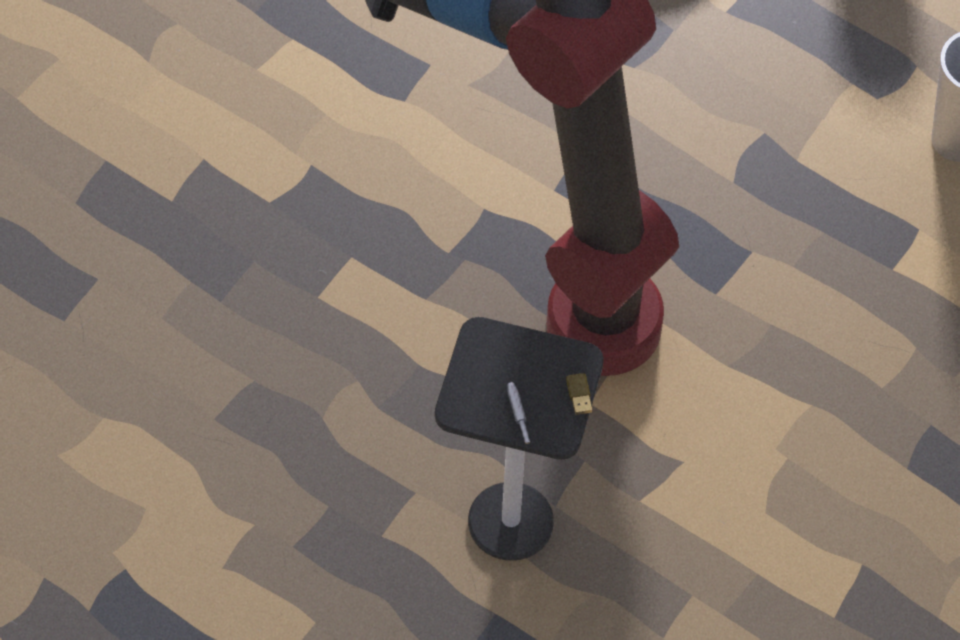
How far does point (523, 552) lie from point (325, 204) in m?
0.37

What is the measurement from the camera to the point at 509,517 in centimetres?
222.2

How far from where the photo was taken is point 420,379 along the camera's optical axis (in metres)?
2.31

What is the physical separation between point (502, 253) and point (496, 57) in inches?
7.91

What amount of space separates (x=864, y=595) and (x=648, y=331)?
0.27 m

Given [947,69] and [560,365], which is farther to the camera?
[947,69]

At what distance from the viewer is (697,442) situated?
2.29 metres

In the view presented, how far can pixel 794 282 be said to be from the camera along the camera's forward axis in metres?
2.37

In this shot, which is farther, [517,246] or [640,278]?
[517,246]

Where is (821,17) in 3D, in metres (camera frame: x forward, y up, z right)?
(2.507, 0.266, 0.300)

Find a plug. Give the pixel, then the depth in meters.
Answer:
(579, 393), 2.045 meters

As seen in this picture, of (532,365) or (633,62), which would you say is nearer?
(532,365)

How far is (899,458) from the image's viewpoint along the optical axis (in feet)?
7.49

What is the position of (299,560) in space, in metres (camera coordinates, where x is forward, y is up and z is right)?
(2.226, -0.188, -0.141)

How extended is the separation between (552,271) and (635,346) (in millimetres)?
102

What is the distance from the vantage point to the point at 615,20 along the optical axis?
6.468 feet

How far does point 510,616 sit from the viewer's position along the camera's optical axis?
7.235 feet

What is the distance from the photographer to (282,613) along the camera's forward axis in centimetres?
220.3
